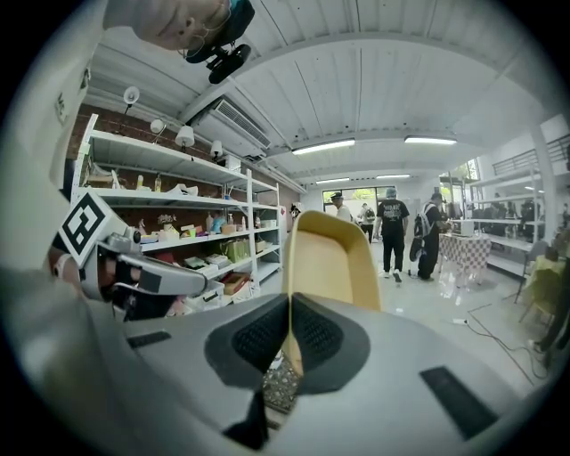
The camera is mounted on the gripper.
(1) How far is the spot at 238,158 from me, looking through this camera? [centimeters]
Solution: 252
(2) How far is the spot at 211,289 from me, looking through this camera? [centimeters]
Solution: 124
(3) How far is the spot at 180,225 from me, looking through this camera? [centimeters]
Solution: 153
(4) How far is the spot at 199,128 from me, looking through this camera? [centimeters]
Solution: 150
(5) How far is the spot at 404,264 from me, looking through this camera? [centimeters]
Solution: 248
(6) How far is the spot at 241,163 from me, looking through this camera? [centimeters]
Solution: 276
